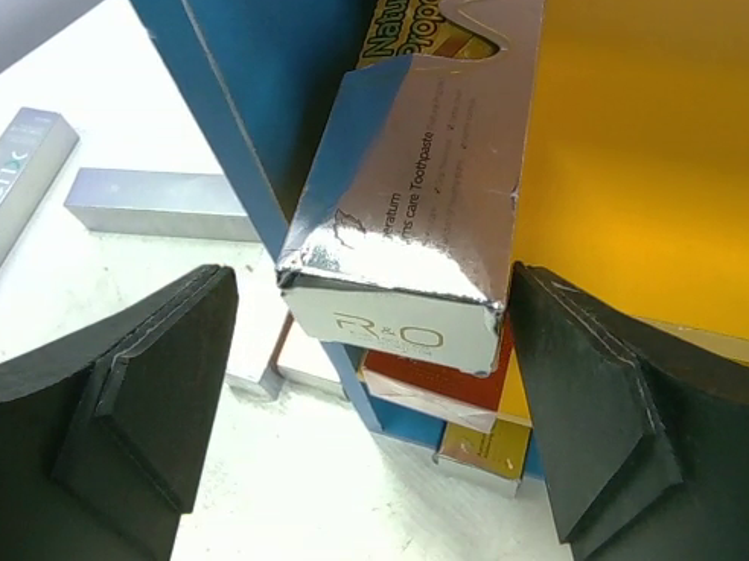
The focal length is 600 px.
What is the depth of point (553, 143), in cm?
17.5
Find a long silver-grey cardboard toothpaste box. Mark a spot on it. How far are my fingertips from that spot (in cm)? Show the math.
Where the fingertips would meet: pixel (360, 269), depth ≈ 14.9 cm
Long silver-grey cardboard toothpaste box: pixel (395, 263), depth ≈ 11.5 cm
Forward = object depth − fingertip depth = 11.5 − 14.9 = -3.4 cm
Right of the fingertips ≈ 0.7 cm
Down from the fingertips ≈ -0.5 cm
Total distance = √(forward² + right² + down²) = √((-3.4)² + 0.7² + (-0.5)²) = 3.5 cm
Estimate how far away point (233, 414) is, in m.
0.416
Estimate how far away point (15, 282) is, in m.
0.494
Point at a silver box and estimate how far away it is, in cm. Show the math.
Pixel: (124, 202)
Edges: (161, 236), (165, 172)
Span in the image = √((165 − 161)² + (236 − 172)²) = 64 px
True span ≈ 5.4 cm
Distance from the camera = focal length × true span / span in the image = 600 × 5.4 / 64 = 50.6 cm
